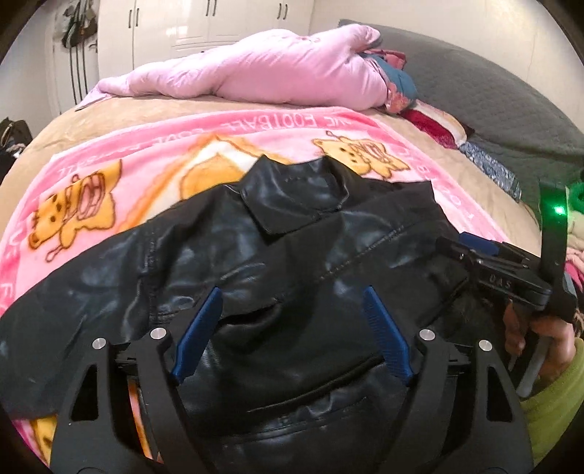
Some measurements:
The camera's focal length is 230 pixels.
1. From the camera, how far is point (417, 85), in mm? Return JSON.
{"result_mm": 1050}
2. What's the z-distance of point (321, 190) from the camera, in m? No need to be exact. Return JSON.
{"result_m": 0.33}
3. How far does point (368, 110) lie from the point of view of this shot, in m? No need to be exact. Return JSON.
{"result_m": 0.89}
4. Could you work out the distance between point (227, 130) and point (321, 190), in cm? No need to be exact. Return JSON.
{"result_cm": 28}
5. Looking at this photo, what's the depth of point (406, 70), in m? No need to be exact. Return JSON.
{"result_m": 1.06}
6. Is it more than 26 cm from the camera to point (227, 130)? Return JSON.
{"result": true}
